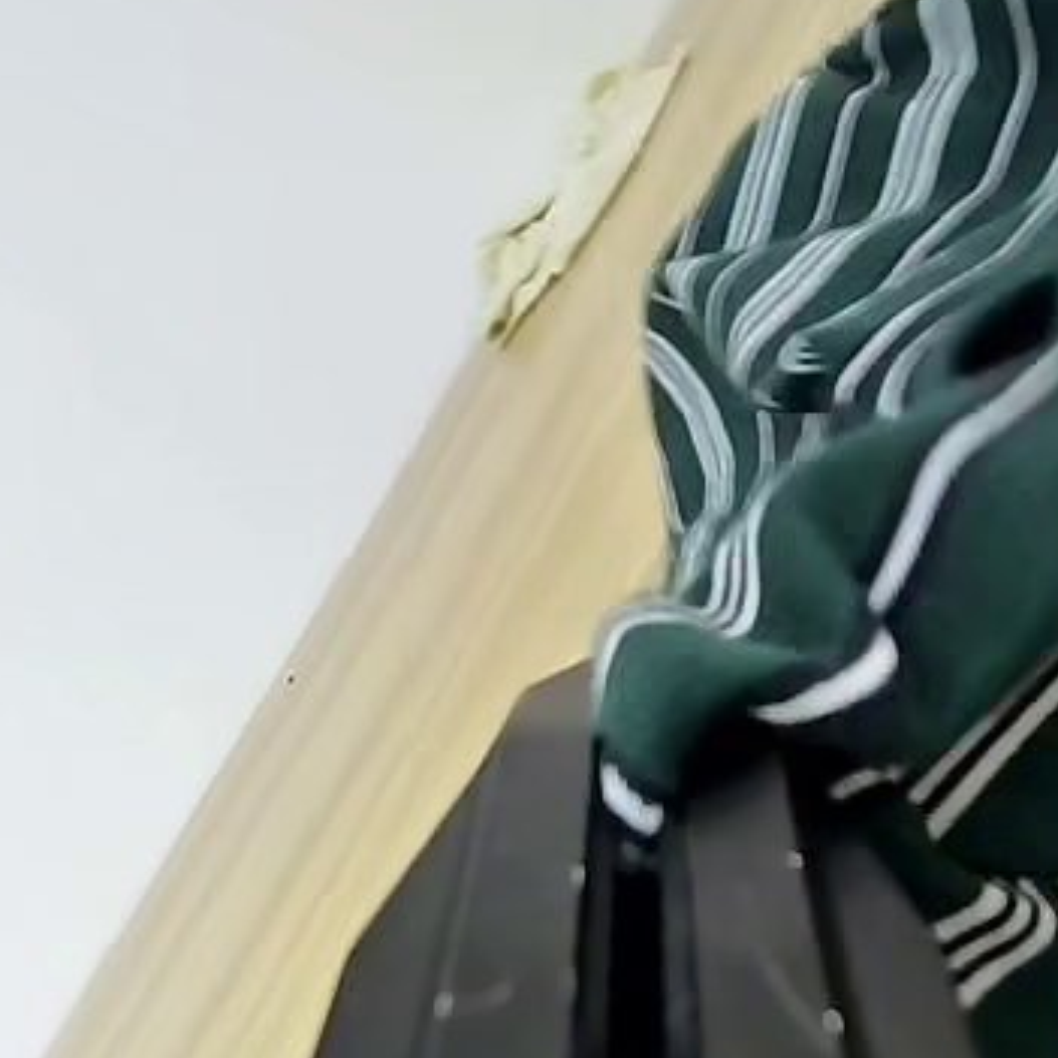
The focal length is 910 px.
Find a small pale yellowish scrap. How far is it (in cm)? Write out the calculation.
Pixel: (577, 182)
Edge pixels: (483, 322), (655, 60)
Size in pixels = √((655 − 483)² + (322 − 60)²) = 313 px
Real size ≈ 19.9 cm
Depth = focal length × real size / size in pixels = 910 × 19.9 / 313 = 57.9 cm
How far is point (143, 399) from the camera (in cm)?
60.2
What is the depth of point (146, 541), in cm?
61.5
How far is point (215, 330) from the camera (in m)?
0.613
